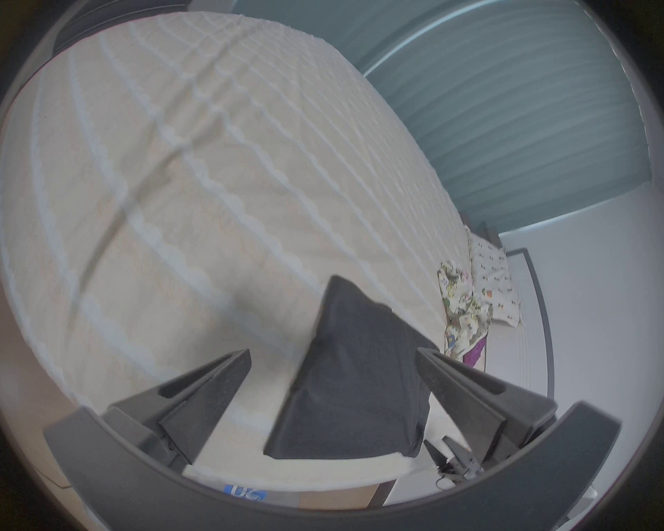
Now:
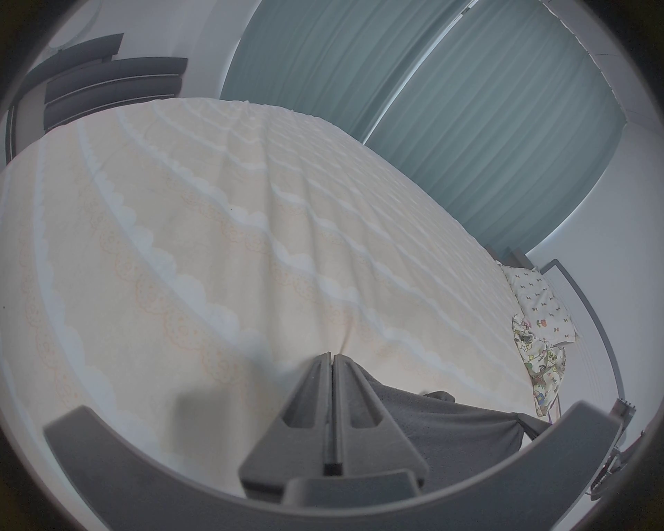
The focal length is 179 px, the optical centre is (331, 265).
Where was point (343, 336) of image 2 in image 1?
[206, 126]
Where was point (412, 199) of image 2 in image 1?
[377, 120]
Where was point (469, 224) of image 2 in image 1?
[452, 184]
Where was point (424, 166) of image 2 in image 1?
[422, 113]
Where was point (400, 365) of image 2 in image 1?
[239, 156]
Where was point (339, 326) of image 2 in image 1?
[207, 122]
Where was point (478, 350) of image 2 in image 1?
[358, 219]
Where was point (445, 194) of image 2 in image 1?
[436, 146]
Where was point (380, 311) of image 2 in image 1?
[245, 129]
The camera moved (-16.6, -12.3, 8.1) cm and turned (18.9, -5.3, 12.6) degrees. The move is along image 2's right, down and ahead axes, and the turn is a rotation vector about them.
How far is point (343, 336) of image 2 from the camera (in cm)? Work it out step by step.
Match in image 1: (206, 126)
Lens distortion: too large to triangulate
Depth by eye ≈ 12.4 cm
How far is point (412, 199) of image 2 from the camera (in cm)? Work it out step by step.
Match in image 1: (377, 120)
Lens distortion: too large to triangulate
Depth by eye ≈ 58.3 cm
